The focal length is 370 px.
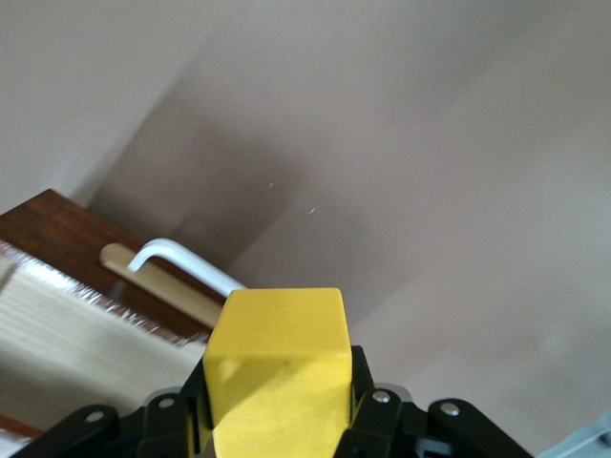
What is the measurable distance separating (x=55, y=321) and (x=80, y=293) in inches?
4.63

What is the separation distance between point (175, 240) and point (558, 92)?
0.44 meters

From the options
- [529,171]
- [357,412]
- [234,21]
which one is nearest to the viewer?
[357,412]

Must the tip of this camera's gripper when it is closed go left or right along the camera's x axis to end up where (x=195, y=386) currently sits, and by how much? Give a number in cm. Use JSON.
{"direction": "left", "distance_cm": 2.8}

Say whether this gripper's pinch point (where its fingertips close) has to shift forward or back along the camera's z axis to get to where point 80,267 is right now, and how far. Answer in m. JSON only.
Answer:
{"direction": "forward", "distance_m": 0.075}

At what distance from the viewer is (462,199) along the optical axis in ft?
1.39

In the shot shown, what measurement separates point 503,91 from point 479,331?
32.3cm

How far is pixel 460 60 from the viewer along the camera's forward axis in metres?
0.36

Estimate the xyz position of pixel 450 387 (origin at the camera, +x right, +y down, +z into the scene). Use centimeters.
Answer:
(22.0, 24.4, 56.8)

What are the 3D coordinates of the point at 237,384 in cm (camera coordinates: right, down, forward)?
(-2.4, 5.2, 12.4)

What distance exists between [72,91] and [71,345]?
0.772ft

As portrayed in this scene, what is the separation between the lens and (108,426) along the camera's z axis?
0.10 meters

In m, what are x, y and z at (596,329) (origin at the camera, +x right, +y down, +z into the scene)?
(0.421, 0.145, 0.534)

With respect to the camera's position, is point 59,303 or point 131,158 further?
point 131,158

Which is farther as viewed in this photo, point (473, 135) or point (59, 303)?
point (473, 135)

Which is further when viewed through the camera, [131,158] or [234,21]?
[131,158]

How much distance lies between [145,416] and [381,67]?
13.64 inches

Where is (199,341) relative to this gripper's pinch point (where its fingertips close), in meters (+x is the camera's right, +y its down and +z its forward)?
(-0.068, 0.020, 0.102)

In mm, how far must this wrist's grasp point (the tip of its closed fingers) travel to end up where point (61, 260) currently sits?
165

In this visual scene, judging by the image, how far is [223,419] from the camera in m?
0.13

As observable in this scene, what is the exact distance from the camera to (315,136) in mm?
380

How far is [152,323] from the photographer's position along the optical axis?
0.25m

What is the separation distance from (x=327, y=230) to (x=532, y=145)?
0.795 ft

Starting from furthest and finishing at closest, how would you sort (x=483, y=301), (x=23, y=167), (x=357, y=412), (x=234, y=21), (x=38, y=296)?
1. (x=483, y=301)
2. (x=23, y=167)
3. (x=234, y=21)
4. (x=38, y=296)
5. (x=357, y=412)

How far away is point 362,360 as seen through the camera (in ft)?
0.47

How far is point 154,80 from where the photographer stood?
0.35 meters

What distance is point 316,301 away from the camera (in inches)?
6.10
